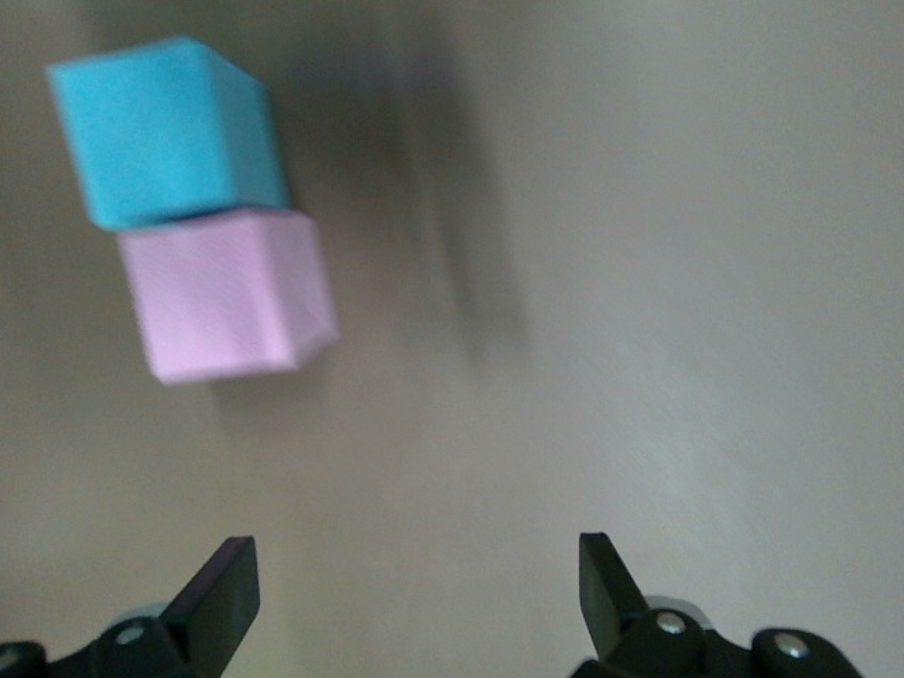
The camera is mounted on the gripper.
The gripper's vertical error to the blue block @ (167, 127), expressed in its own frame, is 13.6 centimetres up.
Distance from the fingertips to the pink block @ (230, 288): 12.2 centimetres.
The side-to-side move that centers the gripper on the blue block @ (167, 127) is 10.0 centimetres to the left.
